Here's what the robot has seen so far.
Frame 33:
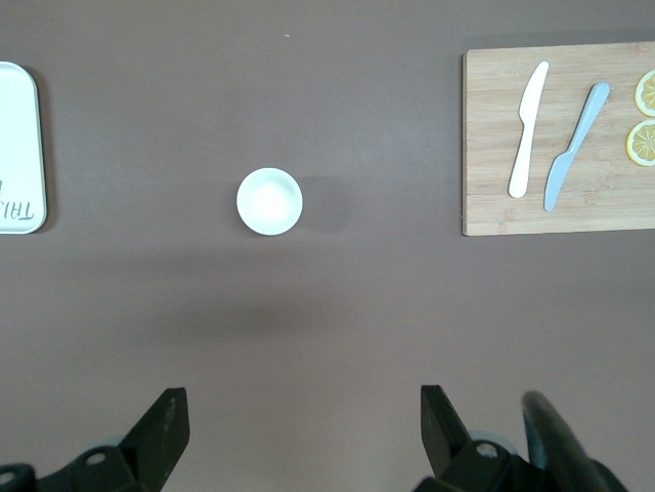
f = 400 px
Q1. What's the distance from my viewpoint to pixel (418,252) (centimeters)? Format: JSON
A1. {"answer_cm": 54.6}

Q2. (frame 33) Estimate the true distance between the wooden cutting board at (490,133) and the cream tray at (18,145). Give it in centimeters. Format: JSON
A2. {"answer_cm": 62.2}

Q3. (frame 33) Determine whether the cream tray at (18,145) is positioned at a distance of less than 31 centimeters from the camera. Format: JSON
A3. {"answer": false}

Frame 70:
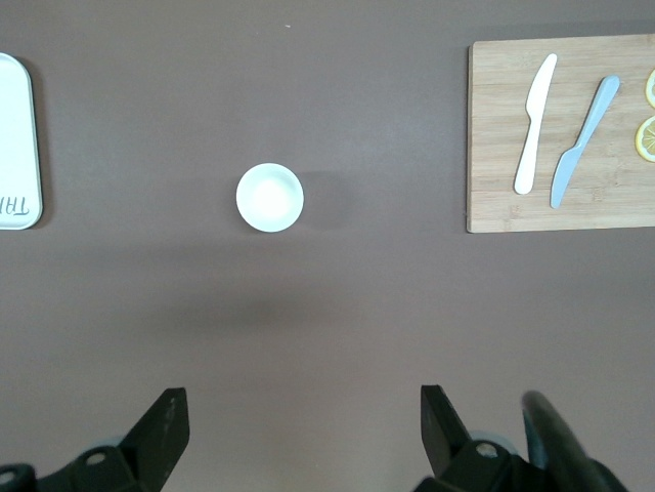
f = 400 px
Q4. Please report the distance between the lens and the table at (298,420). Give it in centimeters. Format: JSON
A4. {"answer_cm": 57.3}

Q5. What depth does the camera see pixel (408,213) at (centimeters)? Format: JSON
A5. {"answer_cm": 52.9}

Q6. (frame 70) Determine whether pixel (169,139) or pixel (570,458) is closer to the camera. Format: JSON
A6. {"answer": "pixel (570,458)"}

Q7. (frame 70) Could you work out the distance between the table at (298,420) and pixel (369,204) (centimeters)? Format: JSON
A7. {"answer_cm": 32.7}

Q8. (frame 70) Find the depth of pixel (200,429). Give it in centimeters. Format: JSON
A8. {"answer_cm": 57.5}

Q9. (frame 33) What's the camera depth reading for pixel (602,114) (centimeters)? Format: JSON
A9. {"answer_cm": 50.8}

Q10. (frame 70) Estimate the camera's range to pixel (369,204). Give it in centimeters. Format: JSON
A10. {"answer_cm": 52.7}

